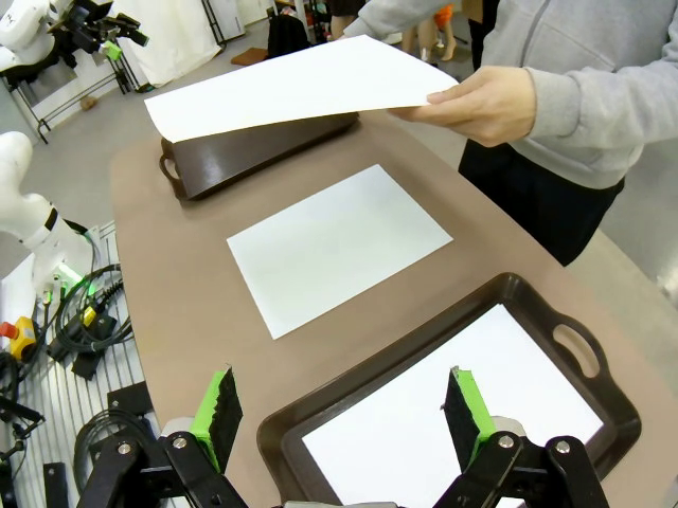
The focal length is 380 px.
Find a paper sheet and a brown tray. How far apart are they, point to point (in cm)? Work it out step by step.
Paper sheet: at (352, 235), depth ≈ 58.1 cm
Brown tray: at (295, 471), depth ≈ 39.2 cm
Offset across the image ≈ 29.0 cm
Depth offset = 58.1 − 39.2 = 18.9 cm
Distance = √(offset across the image² + depth offset²) = √(29.0² + 18.9²) = 34.6 cm
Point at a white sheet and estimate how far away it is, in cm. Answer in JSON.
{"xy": [387, 450], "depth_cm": 39.2}
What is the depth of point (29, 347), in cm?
67.6
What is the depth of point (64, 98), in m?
3.054
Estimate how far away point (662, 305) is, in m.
1.257
